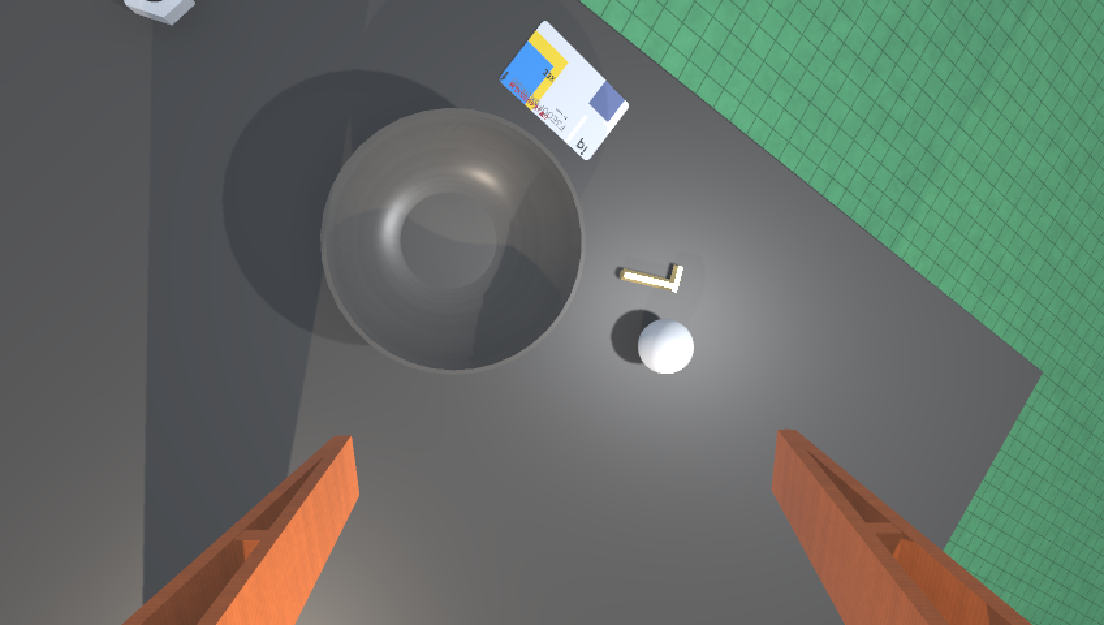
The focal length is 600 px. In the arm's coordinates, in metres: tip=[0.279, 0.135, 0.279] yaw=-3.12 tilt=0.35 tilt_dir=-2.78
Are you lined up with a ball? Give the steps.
Ball: at (665, 347)
Going straight down, the gripper lands at: (410, 271)
Error right in the picture ≈ 0.180 m
Error up in the picture ≈ -0.063 m
Picture right, in the arm's axes = (cos(yaw), sin(yaw)) = (cos(-3.12), sin(-3.12)) = (-1.000, -0.022)
Picture up, in the arm's axes = (-sin(yaw), cos(yaw)) = (0.022, -1.000)
Move = error right × picture right + error up × picture up = 0.180 × (-1.000, -0.022) + (-0.063) × (0.022, -1.000) = (-0.181, 0.059) m
Target = tip + move = (0.279, 0.135) + (-0.181, 0.059) = (0.098, 0.194) m
Distance to move = √((-0.181)² + 0.059²) = 0.190 m
Lined up (within 0.02 m)? 0.190 ≥ 0.02, so no
